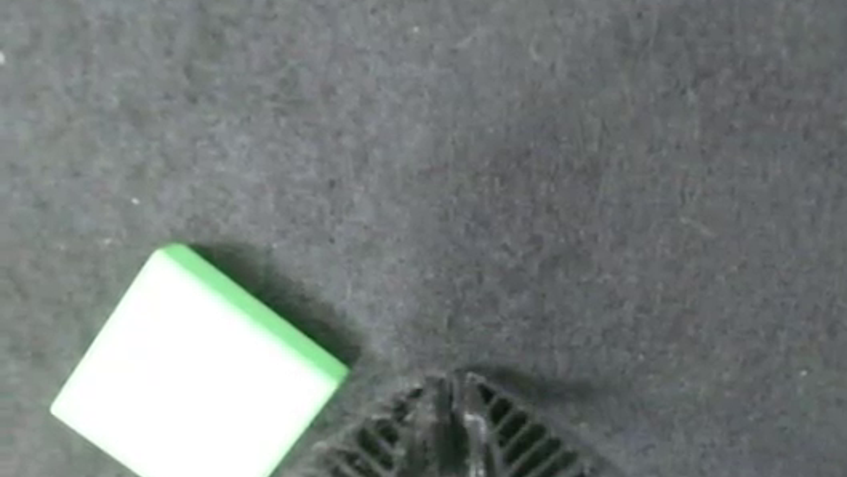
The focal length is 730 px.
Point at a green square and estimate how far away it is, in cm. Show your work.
Pixel: (197, 384)
Endpoints: (108, 321), (285, 454)
Size in pixels = √((285 - 108)² + (454 - 321)²) = 221 px
Actual size ≈ 3.5 cm
Distance from the camera = focal length × actual size / size in pixels = 730 × 3.5 / 221 = 11.6 cm
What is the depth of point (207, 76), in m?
0.116
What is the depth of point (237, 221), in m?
0.121
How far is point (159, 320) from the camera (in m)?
0.115
